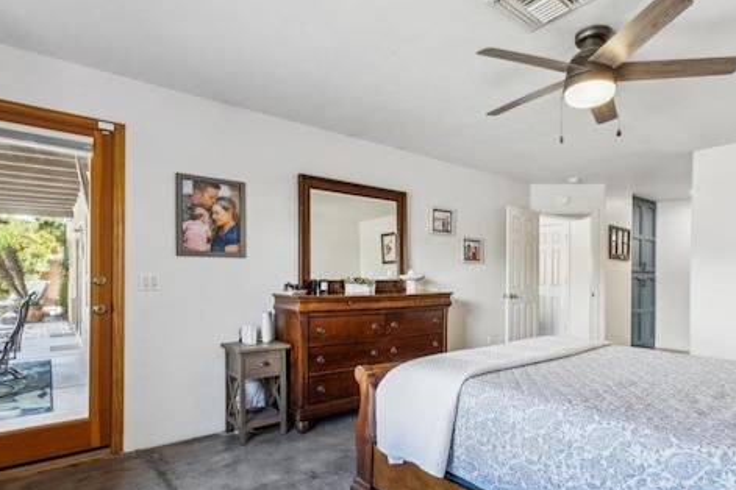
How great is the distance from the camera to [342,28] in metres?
2.35

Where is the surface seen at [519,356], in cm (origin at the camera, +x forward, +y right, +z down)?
(208, 78, 57)

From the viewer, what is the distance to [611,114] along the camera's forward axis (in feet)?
7.76

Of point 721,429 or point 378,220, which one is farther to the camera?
point 378,220

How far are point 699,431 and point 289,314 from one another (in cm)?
265

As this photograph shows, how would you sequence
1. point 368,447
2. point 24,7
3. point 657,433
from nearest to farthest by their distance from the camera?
point 657,433
point 368,447
point 24,7

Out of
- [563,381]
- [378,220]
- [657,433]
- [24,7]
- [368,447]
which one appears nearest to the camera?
[657,433]

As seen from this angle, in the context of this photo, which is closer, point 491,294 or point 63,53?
point 63,53

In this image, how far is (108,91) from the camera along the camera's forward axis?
3001mm

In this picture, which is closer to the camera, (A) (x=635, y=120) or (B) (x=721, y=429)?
(B) (x=721, y=429)

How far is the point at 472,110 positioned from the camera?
10.9ft

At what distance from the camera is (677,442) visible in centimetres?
104

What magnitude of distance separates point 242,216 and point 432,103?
1.67 metres

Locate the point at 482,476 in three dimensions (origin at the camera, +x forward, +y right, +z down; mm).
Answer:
(1461, 420, 848)

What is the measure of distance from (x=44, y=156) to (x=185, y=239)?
3.00 feet

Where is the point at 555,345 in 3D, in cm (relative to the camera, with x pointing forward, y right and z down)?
(243, 113, 60)

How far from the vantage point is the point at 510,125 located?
3.58m

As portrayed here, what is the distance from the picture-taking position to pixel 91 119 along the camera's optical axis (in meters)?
2.94

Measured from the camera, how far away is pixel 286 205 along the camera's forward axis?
3.64 m

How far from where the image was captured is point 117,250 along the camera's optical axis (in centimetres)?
294

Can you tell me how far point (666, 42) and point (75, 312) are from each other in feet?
12.6

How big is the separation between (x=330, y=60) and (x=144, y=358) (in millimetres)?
2299

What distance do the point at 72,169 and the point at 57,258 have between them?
577 mm
